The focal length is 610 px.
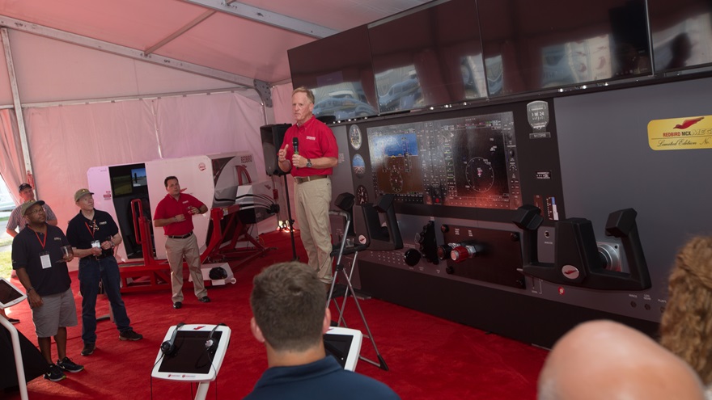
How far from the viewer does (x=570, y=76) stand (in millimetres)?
4184

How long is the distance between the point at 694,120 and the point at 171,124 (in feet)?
33.3

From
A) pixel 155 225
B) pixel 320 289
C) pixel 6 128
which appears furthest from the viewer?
pixel 6 128

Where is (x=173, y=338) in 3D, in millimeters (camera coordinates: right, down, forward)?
(-928, 704, 3104)

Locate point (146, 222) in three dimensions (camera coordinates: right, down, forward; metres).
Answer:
(-3.01, 0.32, 8.75)

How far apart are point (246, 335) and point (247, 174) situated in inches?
204

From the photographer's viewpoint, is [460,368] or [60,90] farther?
[60,90]

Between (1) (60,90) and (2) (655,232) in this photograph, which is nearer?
(2) (655,232)

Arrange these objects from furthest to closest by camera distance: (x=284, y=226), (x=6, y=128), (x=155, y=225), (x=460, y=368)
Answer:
(x=284, y=226) > (x=6, y=128) > (x=155, y=225) > (x=460, y=368)

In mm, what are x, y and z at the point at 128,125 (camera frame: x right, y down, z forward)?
(-4332, -1416, 11602)

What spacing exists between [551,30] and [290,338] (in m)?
3.31

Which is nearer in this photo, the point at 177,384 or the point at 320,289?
the point at 320,289

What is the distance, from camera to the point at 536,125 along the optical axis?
4.50 metres

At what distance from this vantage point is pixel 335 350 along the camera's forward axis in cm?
285

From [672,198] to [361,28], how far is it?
11.5 feet

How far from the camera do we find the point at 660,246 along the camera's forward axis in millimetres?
3895

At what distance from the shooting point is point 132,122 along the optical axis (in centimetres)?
1163

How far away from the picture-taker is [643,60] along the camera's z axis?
3.74m

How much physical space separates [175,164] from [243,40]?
2.25 metres

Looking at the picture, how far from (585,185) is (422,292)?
233 cm

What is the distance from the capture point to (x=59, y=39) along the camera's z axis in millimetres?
11070

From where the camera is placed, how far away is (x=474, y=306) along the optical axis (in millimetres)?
5523

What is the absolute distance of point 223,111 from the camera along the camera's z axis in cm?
1247
